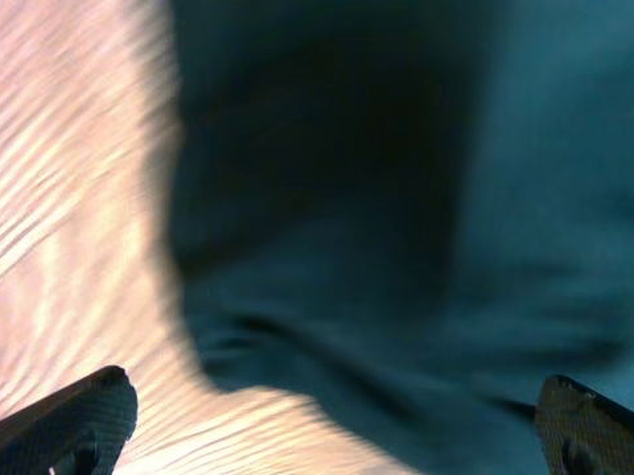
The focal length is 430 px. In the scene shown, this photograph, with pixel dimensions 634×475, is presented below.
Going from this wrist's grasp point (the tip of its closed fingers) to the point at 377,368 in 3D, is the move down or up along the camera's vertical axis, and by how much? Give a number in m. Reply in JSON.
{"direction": "down", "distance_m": 0.026}

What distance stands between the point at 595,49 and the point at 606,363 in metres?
0.128

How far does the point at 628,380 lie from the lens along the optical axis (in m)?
0.177

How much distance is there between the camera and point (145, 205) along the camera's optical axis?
0.570 feet

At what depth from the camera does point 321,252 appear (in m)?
0.172

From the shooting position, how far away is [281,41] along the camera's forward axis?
137mm

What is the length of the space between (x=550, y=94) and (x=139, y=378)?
0.221 meters

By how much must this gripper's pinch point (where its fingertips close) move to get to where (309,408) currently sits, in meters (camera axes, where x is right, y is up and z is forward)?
(-0.007, -0.052, 0.119)

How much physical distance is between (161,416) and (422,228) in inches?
6.86

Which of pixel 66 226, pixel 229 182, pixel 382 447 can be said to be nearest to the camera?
pixel 229 182

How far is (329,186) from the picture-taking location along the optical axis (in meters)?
0.158

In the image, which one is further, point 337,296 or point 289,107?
point 337,296

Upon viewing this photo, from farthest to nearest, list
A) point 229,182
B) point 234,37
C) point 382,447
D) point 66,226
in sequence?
1. point 382,447
2. point 66,226
3. point 229,182
4. point 234,37

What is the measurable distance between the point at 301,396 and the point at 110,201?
0.125 meters

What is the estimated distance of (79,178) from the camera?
0.172 metres

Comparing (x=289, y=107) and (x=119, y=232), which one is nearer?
(x=289, y=107)

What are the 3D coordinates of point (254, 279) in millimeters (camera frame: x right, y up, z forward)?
(-26, -18, 182)

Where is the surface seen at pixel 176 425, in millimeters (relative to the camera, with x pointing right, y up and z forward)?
(-76, -103, 236)

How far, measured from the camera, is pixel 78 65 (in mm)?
151

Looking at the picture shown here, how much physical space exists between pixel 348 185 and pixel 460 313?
7.2 cm

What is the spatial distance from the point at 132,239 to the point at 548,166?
0.536 feet

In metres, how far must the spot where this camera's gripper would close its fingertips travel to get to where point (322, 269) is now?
0.083

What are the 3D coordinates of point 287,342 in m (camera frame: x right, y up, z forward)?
(-0.013, -0.048, 0.196)

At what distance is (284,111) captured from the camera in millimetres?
148

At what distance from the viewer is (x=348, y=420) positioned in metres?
0.214

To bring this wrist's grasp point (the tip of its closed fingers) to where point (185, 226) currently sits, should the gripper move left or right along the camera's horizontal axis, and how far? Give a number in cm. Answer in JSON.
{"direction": "left", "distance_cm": 5.6}

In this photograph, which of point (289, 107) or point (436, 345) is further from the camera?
point (436, 345)
